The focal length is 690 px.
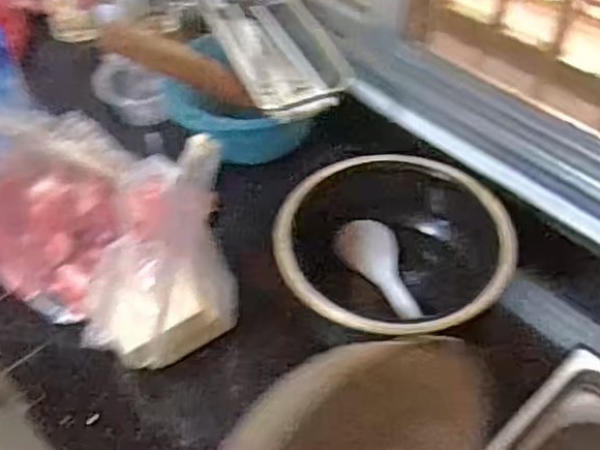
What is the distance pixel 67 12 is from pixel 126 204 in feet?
1.961

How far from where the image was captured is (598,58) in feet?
3.001

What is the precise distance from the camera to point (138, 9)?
3.543 ft

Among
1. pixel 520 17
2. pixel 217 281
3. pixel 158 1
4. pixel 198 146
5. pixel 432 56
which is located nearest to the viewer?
pixel 198 146

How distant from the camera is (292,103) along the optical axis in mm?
835

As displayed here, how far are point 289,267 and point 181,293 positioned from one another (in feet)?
0.356

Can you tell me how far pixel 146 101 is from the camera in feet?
3.294

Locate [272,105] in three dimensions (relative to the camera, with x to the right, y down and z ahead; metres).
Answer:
(-0.033, -0.144, 0.823)

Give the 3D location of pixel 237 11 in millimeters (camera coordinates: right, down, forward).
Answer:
(-90, -305, 982)

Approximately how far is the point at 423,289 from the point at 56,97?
0.714 metres

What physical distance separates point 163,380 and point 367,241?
0.281 m

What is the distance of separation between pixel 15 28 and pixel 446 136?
747 millimetres

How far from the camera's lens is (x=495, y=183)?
858 millimetres

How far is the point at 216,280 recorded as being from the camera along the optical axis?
73.3 cm

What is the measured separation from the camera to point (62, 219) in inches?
32.93

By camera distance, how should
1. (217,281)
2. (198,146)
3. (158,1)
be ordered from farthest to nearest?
(158,1)
(217,281)
(198,146)

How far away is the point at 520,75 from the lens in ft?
3.016

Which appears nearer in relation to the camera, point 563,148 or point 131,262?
point 131,262

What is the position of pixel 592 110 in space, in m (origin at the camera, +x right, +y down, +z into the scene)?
(0.360, -0.141, 0.852)

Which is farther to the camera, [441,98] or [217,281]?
[441,98]

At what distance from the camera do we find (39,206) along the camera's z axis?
82.3 centimetres

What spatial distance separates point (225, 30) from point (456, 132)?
35.4cm

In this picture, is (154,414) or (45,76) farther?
(45,76)
